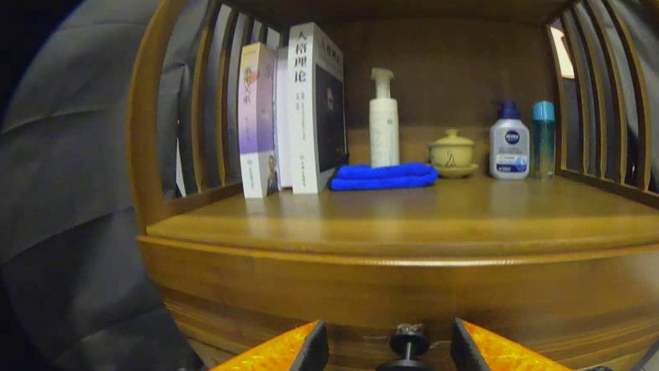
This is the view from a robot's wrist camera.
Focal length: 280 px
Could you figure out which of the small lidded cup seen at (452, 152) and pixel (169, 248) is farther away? small lidded cup seen at (452, 152)
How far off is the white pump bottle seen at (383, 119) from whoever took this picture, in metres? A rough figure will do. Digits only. 0.38
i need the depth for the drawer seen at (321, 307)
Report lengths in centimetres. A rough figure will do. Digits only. 16
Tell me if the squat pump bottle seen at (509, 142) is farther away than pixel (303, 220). Yes
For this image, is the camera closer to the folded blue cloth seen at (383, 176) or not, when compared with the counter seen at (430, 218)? No
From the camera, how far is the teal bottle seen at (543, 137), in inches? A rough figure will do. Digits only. 13
